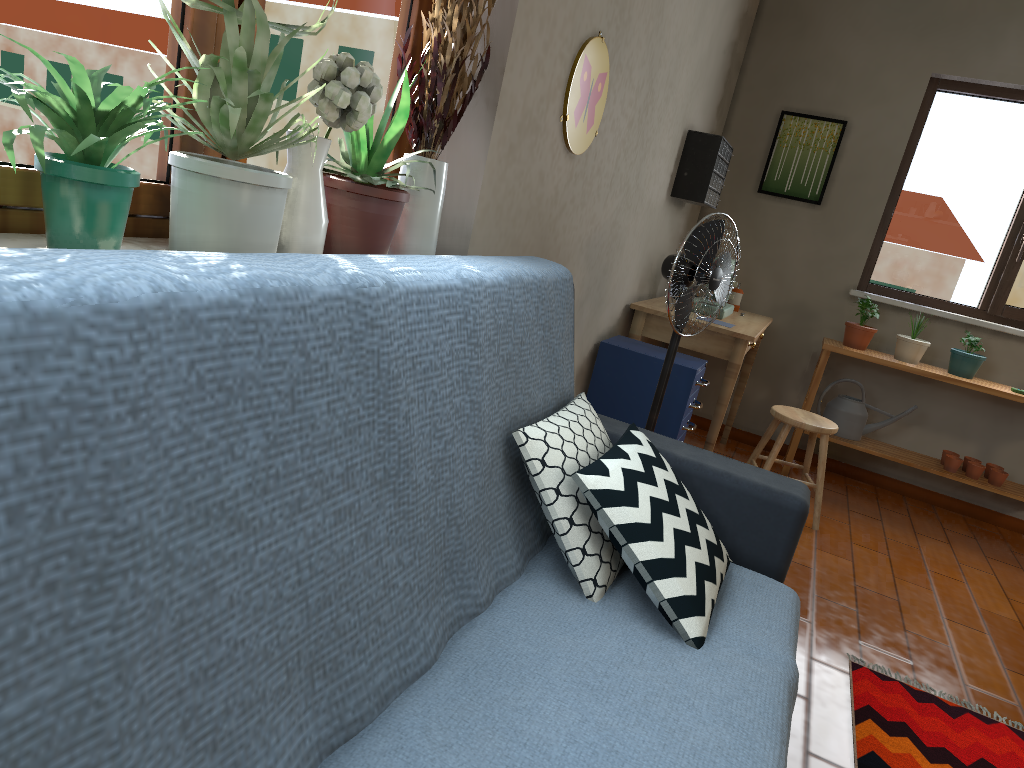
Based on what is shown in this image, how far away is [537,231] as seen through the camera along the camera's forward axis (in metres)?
1.987

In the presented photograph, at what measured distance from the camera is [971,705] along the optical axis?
206.9 centimetres

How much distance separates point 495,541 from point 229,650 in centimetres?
61.8

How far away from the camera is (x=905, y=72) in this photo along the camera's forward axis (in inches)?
143.24

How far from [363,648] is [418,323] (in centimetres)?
43.9

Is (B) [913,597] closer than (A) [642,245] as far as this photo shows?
Yes

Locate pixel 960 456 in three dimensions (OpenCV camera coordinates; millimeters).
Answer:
(2386, 386, 3807)

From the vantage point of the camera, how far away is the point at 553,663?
3.586ft

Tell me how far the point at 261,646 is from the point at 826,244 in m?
3.863

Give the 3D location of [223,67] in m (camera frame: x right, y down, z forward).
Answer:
(-0.417, -0.457, 1.034)

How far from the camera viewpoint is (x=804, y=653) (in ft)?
7.054

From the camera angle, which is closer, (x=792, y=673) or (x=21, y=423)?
(x=21, y=423)

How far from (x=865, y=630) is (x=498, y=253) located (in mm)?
1758

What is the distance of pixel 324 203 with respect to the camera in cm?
118.6

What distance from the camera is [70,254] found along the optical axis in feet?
2.054

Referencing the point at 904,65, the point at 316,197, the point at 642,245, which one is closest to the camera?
the point at 316,197

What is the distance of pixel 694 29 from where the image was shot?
2832 millimetres

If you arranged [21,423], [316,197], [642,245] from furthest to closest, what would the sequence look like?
1. [642,245]
2. [316,197]
3. [21,423]

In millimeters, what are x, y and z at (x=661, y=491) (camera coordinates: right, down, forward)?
(289, 208, 1383)

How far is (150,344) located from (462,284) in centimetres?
59.3

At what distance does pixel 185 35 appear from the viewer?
104.7 centimetres

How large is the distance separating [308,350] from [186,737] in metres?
0.397

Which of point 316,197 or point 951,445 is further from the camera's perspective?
point 951,445
